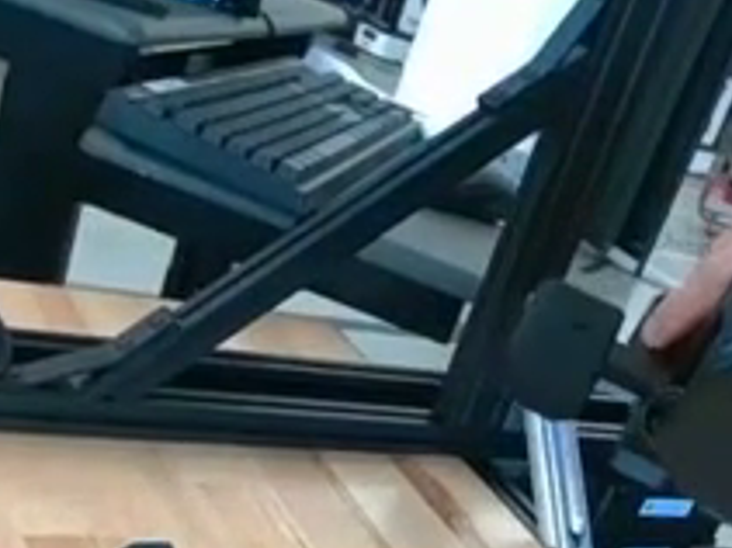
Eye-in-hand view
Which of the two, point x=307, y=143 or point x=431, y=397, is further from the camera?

point x=307, y=143

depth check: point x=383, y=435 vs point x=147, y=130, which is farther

point x=147, y=130

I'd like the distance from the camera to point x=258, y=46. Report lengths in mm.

1047

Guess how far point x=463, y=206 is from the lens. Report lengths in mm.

851

